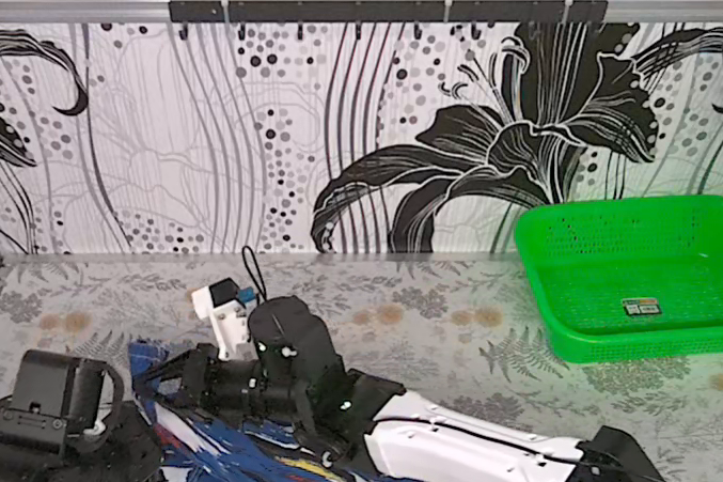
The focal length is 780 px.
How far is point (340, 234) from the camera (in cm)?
124.4
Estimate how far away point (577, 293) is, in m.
1.187
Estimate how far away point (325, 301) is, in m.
1.186
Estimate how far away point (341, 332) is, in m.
1.149
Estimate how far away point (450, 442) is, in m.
0.616
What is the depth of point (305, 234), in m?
1.244
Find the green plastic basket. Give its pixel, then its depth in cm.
(604, 283), 119.4 cm
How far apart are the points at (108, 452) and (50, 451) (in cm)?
9.6
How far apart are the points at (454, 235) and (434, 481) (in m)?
0.684
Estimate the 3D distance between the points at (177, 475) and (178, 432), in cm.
17.2
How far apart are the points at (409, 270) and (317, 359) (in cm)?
56.8
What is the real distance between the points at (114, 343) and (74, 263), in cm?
18.9
